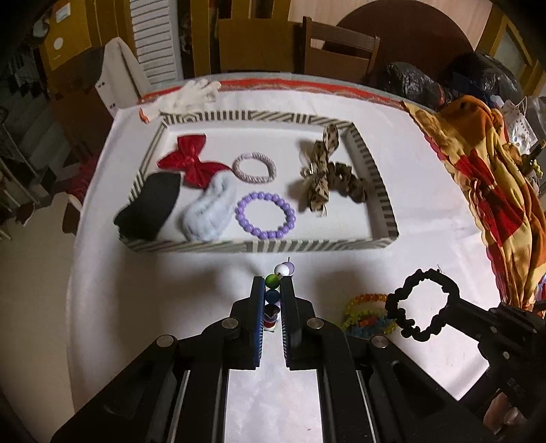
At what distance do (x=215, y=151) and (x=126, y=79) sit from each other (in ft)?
2.436

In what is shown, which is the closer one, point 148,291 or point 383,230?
point 148,291

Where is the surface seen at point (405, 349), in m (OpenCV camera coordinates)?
(0.169, 0.154, 0.196)

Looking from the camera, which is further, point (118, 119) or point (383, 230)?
point (118, 119)

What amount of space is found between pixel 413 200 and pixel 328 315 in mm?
252

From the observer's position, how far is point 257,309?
0.306ft

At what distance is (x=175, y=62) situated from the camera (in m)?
0.678

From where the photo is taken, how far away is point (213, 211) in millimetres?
200

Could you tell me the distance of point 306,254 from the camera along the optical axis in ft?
0.793

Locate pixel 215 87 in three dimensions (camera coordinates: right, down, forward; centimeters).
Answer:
(-13.3, -32.7, 38.9)

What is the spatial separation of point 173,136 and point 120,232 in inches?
8.16

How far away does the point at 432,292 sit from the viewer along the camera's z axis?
0.234 meters

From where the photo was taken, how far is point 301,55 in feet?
2.178

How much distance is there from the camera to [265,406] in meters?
0.160

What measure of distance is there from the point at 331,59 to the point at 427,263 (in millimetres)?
903

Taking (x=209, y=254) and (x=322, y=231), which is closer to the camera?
(x=209, y=254)

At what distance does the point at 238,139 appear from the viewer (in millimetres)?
312
